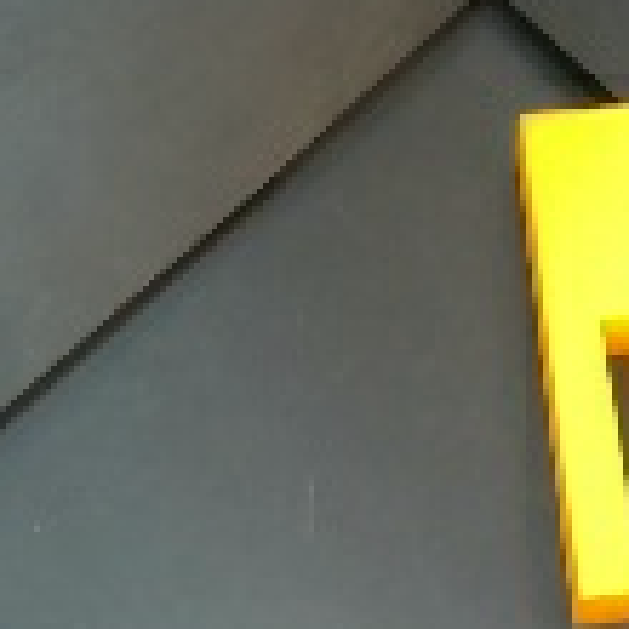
[INFO] depth reading for the spot at x=42, y=471: 333mm.
[INFO] estimated 3D distance, the spot at x=568, y=208 to the spot at x=300, y=528: 130mm.
[INFO] line length the spot at x=42, y=471 to the spot at x=328, y=202: 129mm.
[INFO] distance from camera to the spot at x=568, y=208: 324mm.
